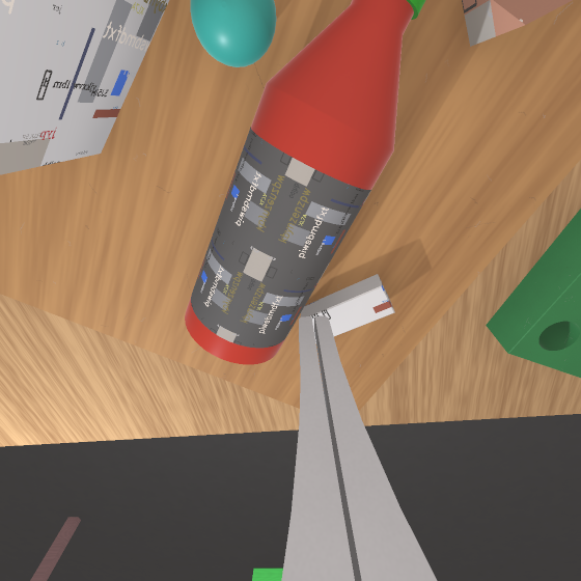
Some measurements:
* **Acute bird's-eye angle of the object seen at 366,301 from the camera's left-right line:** 29 deg
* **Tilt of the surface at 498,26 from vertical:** 0 deg
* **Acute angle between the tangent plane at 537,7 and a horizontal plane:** 58 deg
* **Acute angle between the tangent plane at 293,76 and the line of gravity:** 36 deg
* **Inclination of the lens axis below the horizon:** 60 deg
